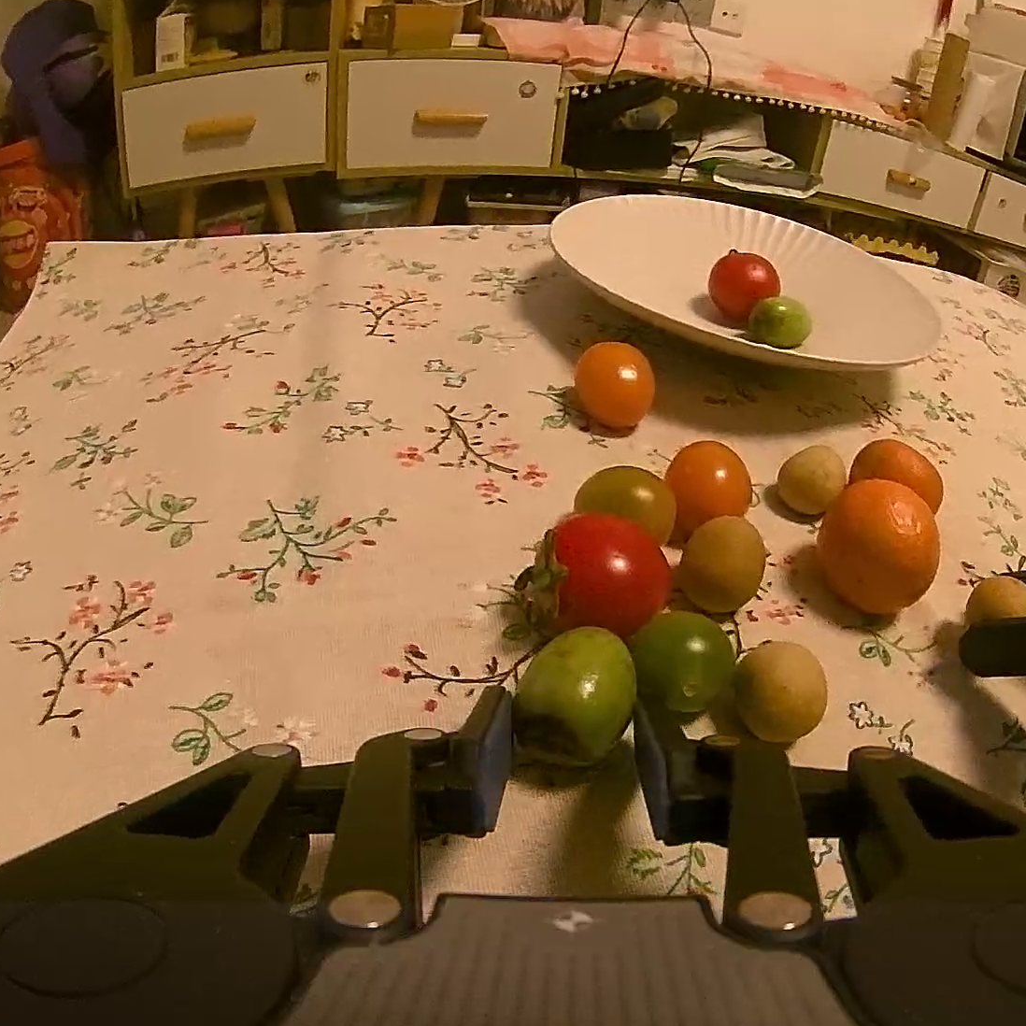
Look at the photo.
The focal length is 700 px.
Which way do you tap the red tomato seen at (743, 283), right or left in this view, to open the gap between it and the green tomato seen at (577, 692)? right
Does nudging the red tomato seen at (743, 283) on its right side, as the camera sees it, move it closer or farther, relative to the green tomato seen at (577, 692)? closer
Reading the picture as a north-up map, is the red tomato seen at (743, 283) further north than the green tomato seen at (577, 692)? yes
